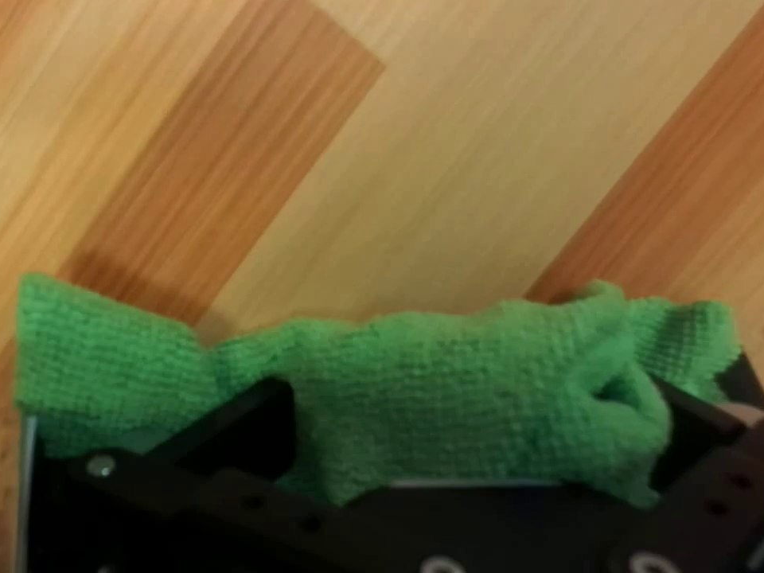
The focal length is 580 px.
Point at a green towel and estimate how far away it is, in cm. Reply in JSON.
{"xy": [417, 390], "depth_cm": 11.6}
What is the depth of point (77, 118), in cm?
11.9
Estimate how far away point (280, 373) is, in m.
0.130
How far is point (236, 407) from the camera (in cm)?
11.7
